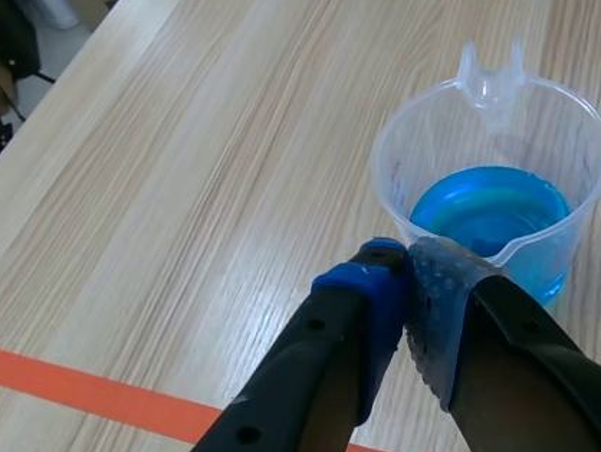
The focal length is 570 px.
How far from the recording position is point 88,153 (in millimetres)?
442

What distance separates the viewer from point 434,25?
419 millimetres

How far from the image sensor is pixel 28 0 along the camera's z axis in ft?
7.63

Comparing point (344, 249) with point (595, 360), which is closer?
point (595, 360)

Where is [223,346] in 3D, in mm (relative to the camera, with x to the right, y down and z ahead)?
(-41, 65, 305)

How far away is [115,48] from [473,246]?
385 millimetres

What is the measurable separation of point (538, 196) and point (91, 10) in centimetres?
225.0

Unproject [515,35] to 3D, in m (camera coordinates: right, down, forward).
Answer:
(0.148, -0.132, 0.388)

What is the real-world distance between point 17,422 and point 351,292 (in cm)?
28.7

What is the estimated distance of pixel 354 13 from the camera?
0.46 meters

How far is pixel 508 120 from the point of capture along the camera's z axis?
258mm

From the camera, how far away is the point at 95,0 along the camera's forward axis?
216.5cm

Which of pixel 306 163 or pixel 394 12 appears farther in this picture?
pixel 394 12

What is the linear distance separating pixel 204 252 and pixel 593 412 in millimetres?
299

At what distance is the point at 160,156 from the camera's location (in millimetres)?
417

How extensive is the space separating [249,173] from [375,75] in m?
0.12

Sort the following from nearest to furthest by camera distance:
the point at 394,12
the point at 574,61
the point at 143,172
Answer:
the point at 574,61 < the point at 143,172 < the point at 394,12

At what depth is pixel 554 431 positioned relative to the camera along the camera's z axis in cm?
7.1

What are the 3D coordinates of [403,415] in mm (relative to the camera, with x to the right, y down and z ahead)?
(47, 87, 253)

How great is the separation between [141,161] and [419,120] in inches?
9.21

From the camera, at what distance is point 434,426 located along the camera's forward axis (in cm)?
24.6

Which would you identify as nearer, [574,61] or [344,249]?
[344,249]

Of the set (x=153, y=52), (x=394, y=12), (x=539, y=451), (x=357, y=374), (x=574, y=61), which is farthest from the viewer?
(x=153, y=52)
